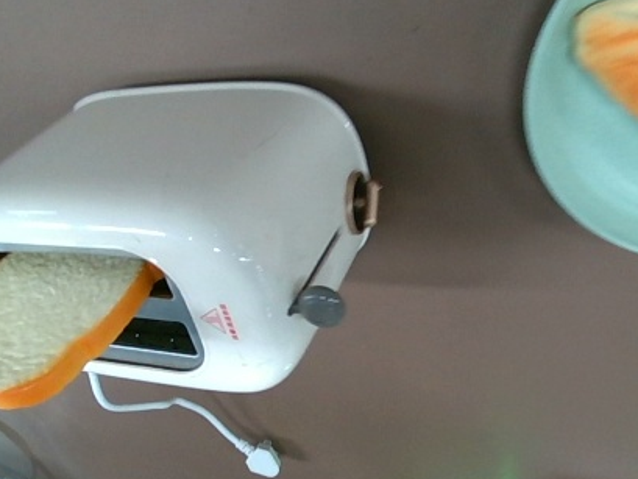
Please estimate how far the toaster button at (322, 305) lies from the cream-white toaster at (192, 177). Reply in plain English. Looks like 9.0 cm.
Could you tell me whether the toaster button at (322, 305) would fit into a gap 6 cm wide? yes
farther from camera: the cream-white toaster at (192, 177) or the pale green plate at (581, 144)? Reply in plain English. The pale green plate, I'd say.
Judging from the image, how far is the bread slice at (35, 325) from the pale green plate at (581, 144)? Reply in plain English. Straight line: 31.2 cm.
